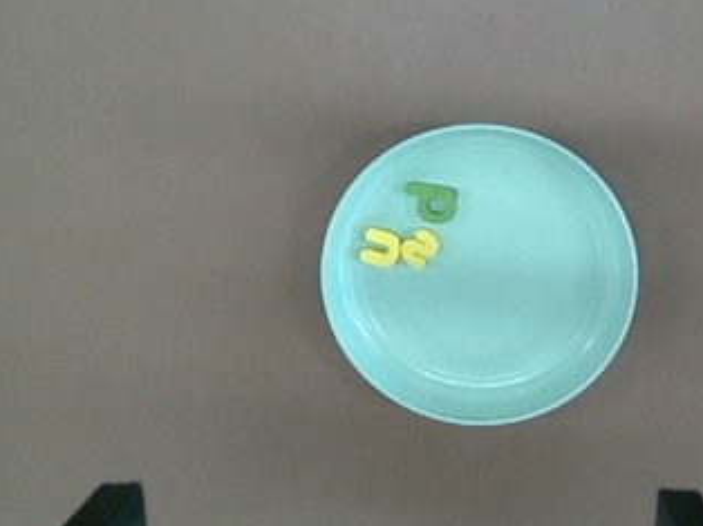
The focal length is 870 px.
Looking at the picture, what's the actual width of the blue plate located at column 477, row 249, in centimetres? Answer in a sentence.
Side to side, the width of the blue plate located at column 477, row 249 is about 19.9 centimetres.
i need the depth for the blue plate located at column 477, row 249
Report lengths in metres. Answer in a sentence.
Along the camera's viewing axis, the blue plate located at column 477, row 249 is 0.563 metres out.
